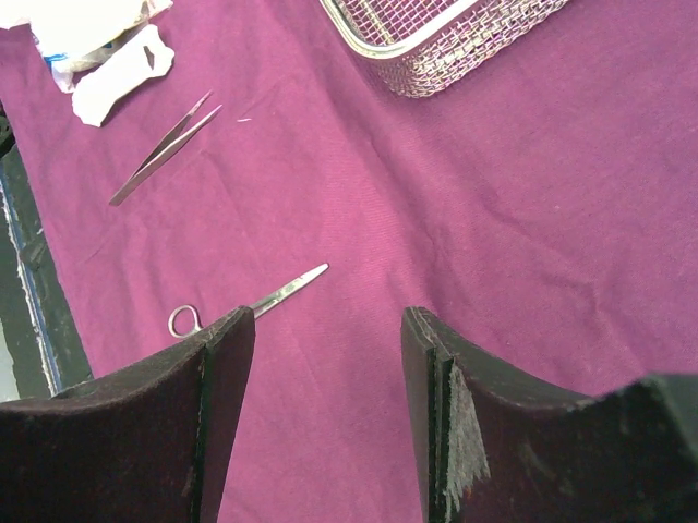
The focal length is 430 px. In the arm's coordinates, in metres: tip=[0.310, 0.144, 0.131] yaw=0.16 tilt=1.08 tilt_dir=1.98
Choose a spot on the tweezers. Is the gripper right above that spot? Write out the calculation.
Tweezers: at (172, 142)
Going straight down, the gripper lands at: (411, 319)
Error right in the image: about -0.185 m
Error up in the image: about 0.140 m
Image right, in the arm's axes = (cos(yaw), sin(yaw)) = (cos(0.16), sin(0.16)) = (0.987, 0.159)
Image up, in the arm's axes = (-sin(yaw), cos(yaw)) = (-0.159, 0.987)
Move = error right * image right + error up * image up = -0.185 * (0.987, 0.159) + 0.140 * (-0.159, 0.987) = (-0.205, 0.109) m
Target = tip + move = (0.310, 0.144) + (-0.205, 0.109) = (0.105, 0.253) m
Length of the move = sqrt((-0.205)^2 + 0.109^2) = 0.232 m
Lined up (within 0.02 m)? 0.232 >= 0.02, so no
